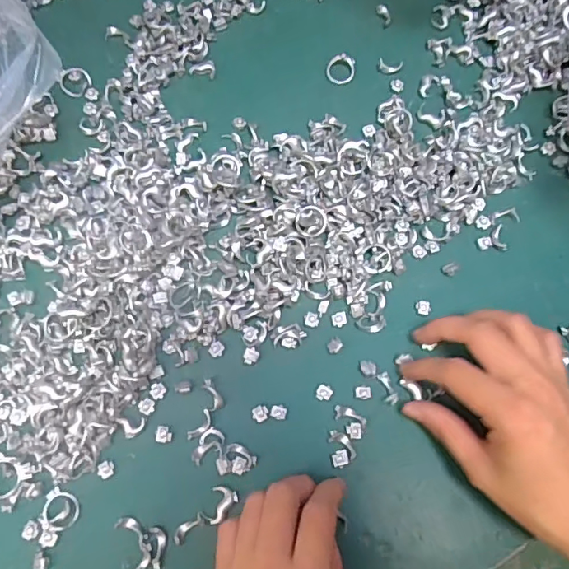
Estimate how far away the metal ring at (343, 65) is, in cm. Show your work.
Endpoints: (341, 53), (341, 85)
True size ~ 2.5 cm
Apparent size = 85 - 53 = 32 px
Focal length ~ 520 px
Depth = focal length * true size / apparent size = 520 * 2.5 / 32 = 40.6 cm
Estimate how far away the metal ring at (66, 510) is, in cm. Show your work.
Endpoints: (69, 492), (52, 528)
True size ~ 2.2 cm
Apparent size = sqrt((69 - 52)**2 + (528 - 492)**2) = 40 px
Depth = focal length * true size / apparent size = 520 * 2.2 / 40 = 28.6 cm
